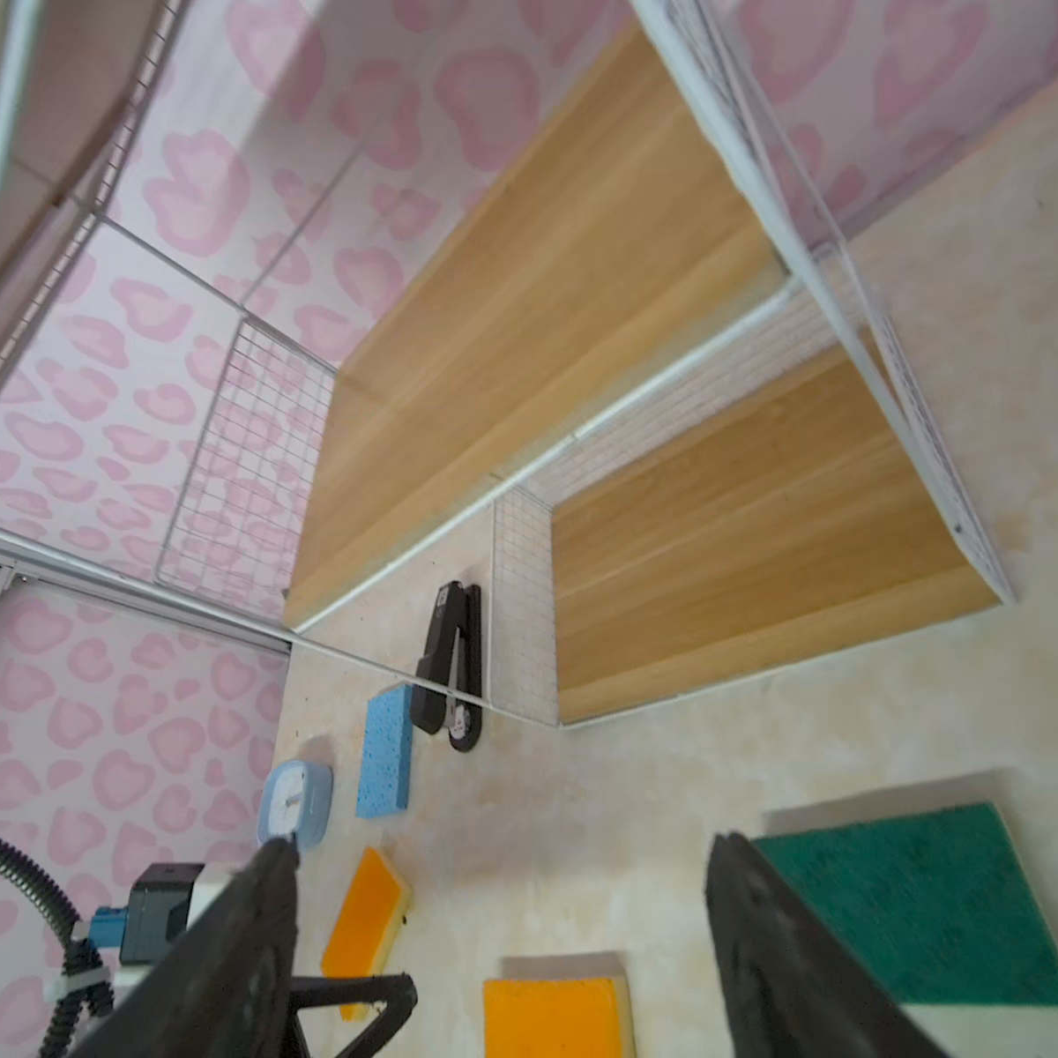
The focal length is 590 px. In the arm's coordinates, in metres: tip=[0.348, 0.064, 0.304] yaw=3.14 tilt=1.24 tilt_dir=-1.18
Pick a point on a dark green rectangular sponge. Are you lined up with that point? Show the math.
Dark green rectangular sponge: pixel (918, 890)
Going straight down, the gripper lands at: (984, 923)
Offset right in the image: about -0.021 m
Offset up in the image: about 0.013 m
Image right, in the arm's axes = (cos(yaw), sin(yaw)) = (cos(3.14), sin(3.14)) = (-1.000, 0.002)
Image up, in the arm's axes = (-sin(yaw), cos(yaw)) = (-0.002, -1.000)
Move = offset right * image right + offset up * image up = -0.021 * (-1.000, 0.002) + 0.013 * (-0.002, -1.000) = (0.021, -0.013) m
Target = tip + move = (0.348, 0.064) + (0.021, -0.013) = (0.369, 0.051) m
Length of the move = sqrt(0.021^2 + (-0.013)^2) = 0.025 m
Lined up (within 0.02 m)? 0.025 >= 0.02, so no
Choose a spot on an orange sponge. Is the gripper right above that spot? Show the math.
Orange sponge: pixel (547, 1019)
Going straight down, the gripper lands at: (984, 923)
Offset right in the image: about -0.255 m
Offset up in the image: about -0.038 m
Image right, in the arm's axes = (cos(yaw), sin(yaw)) = (cos(3.14), sin(3.14)) = (-1.000, 0.002)
Image up, in the arm's axes = (-sin(yaw), cos(yaw)) = (-0.002, -1.000)
Move = offset right * image right + offset up * image up = -0.255 * (-1.000, 0.002) + (-0.038) * (-0.002, -1.000) = (0.255, 0.037) m
Target = tip + move = (0.348, 0.064) + (0.255, 0.037) = (0.603, 0.101) m
Length of the move = sqrt(0.255^2 + 0.037^2) = 0.258 m
Lined up (within 0.02 m)? 0.258 >= 0.02, so no
